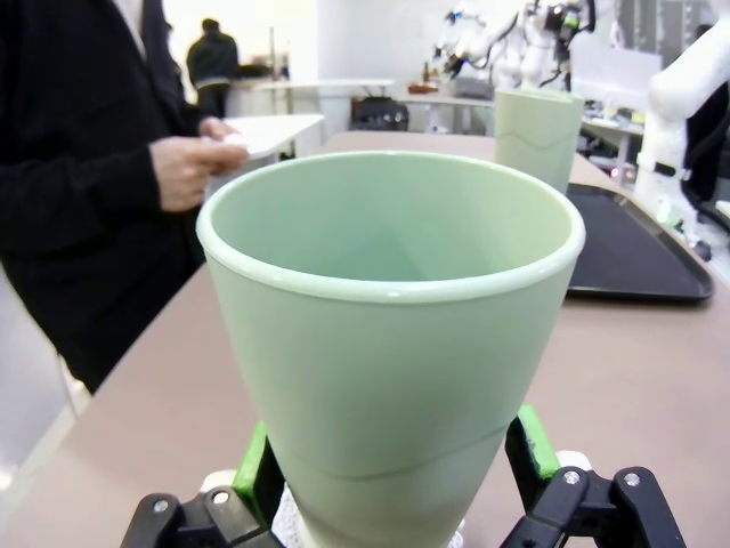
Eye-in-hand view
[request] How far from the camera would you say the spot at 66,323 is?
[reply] 44.0 centimeters
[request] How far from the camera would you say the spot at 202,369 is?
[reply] 26.9 centimeters
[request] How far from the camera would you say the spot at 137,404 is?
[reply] 23.6 centimeters
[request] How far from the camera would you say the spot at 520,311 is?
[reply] 6.1 centimeters
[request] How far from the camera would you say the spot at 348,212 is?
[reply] 12.1 centimeters
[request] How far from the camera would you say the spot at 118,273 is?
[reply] 45.4 centimeters
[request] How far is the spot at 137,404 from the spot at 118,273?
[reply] 28.3 centimeters
